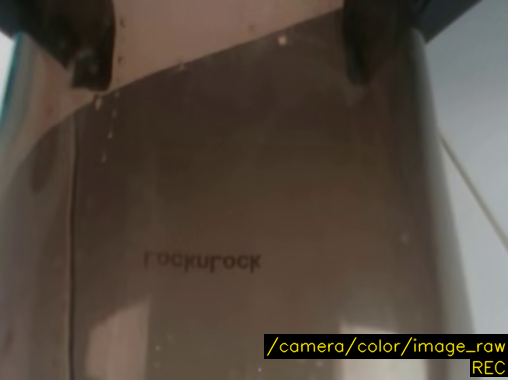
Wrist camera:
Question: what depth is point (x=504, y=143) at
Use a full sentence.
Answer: Point (x=504, y=143) sits 17.8 in from the camera.

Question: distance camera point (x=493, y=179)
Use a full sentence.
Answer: The camera is separated from point (x=493, y=179) by 17.4 in.

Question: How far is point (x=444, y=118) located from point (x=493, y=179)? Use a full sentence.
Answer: The 3D distance between point (x=444, y=118) and point (x=493, y=179) comes to 3.0 in.

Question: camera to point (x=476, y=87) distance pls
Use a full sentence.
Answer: In this image, the depth of point (x=476, y=87) is roughly 19.1 in.

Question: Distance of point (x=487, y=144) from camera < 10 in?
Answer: no

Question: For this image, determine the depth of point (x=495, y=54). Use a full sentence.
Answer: Point (x=495, y=54) sits 19.6 in from the camera.

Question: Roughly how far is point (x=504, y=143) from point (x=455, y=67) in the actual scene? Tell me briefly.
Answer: Straight-line distance, point (x=504, y=143) to point (x=455, y=67): 3.9 in.

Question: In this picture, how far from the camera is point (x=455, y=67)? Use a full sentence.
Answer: The estimated depth of point (x=455, y=67) from the camera is 19.7 in.

